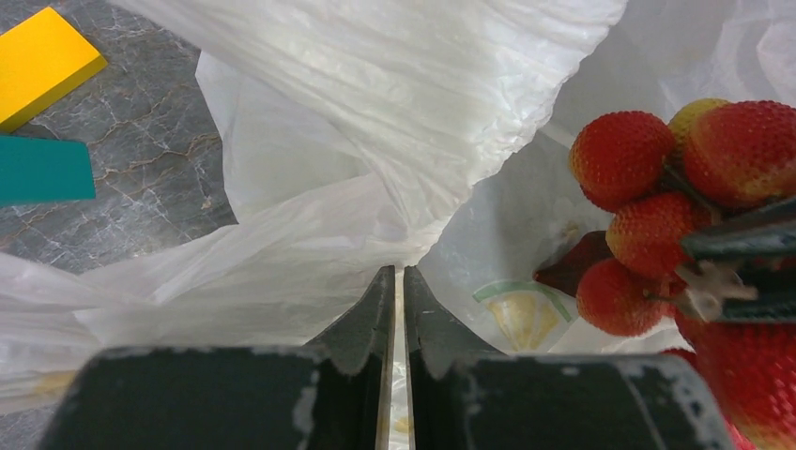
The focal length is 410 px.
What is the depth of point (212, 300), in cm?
18.2
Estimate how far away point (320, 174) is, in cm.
19.8
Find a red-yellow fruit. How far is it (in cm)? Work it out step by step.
Location: (615, 308)
Edges: (599, 329), (636, 275)
Span in the image = sqrt((636 - 599)^2 + (329 - 275)^2) = 65 px
True span ≈ 2.3 cm
Distance = focal length * true span / span in the image = 410 * 2.3 / 65 = 14.5 cm
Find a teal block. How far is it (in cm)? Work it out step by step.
Location: (45, 166)
Edges: (47, 140), (47, 202)
Span in the image = 202 - 140 = 62 px
True span ≈ 2.6 cm
Distance = focal length * true span / span in the image = 410 * 2.6 / 62 = 17.2 cm
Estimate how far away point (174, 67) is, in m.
0.195
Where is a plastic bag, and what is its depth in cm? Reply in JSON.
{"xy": [379, 97], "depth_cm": 14.9}
